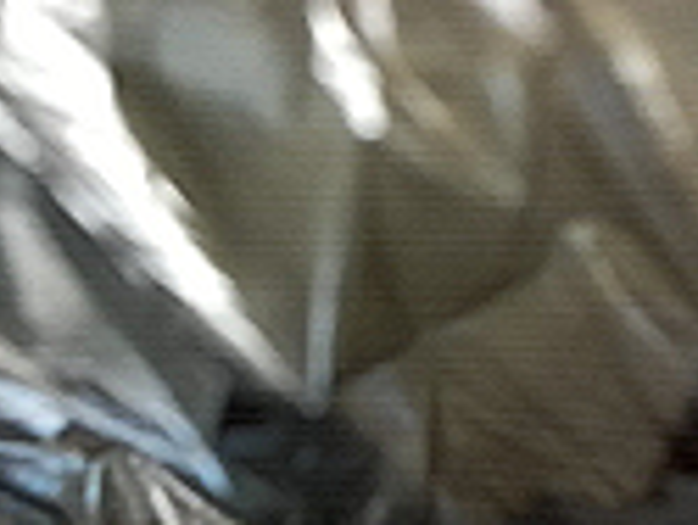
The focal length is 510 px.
Is it more than 9 cm from the camera to pixel (656, 103)?
=> yes
Is pixel (644, 97) at less than 8.9 cm from the camera?
=> no
How far off is pixel (672, 114) from pixel (617, 97) (centimeters)?
=> My estimate is 1.7 cm.
Calculate the distance from pixel (656, 103) to pixel (644, 97). In centimeters, please.
=> 0.4 cm or so.
For this image, determine the depth of pixel (672, 114). In centimeters, please.
=> About 14.1 cm.
Where along the depth axis is pixel (483, 326), counting from the camera (centimeters)?
=> Pixel (483, 326) sits about 16.4 cm away.
